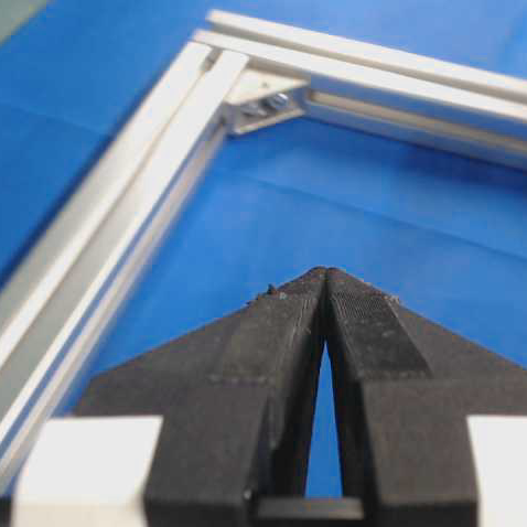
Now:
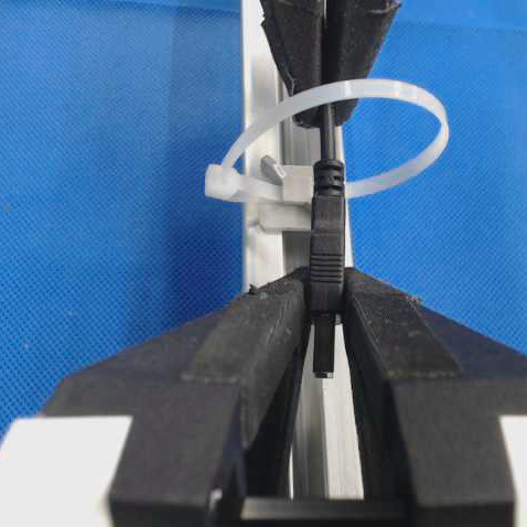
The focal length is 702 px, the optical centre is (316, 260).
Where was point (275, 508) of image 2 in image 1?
on the gripper
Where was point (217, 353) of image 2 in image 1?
on the gripper
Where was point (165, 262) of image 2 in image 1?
out of view
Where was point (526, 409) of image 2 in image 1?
on the gripper
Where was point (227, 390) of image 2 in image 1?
on the gripper
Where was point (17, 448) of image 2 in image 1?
on the gripper
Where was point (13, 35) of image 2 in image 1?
out of view
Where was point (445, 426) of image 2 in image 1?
on the gripper
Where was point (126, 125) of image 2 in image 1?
out of view
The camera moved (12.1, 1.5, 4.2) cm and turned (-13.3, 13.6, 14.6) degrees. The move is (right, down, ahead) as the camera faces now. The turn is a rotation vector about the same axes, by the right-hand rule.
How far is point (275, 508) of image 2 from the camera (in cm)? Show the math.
Same point in image 1: it moves with the camera, so can't triangulate
Depth by eye ≈ 6.9 cm
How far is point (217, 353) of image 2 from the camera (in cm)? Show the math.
Same point in image 1: it moves with the camera, so can't triangulate
Depth by eye ≈ 8.7 cm
